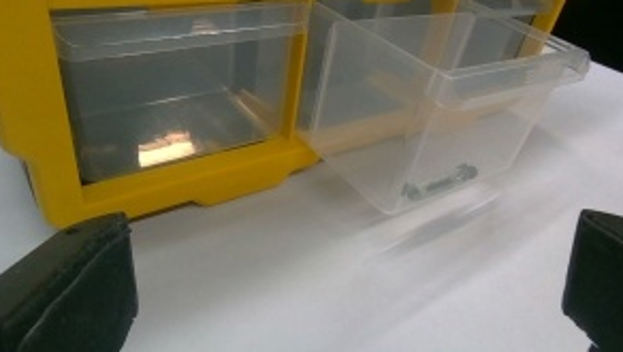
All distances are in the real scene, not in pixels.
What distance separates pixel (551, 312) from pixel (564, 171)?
16.2 cm
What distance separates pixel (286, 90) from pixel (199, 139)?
5.7 cm
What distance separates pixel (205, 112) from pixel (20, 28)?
9.8 cm
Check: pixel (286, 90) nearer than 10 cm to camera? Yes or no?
no
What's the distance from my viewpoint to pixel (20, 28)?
15.9 cm
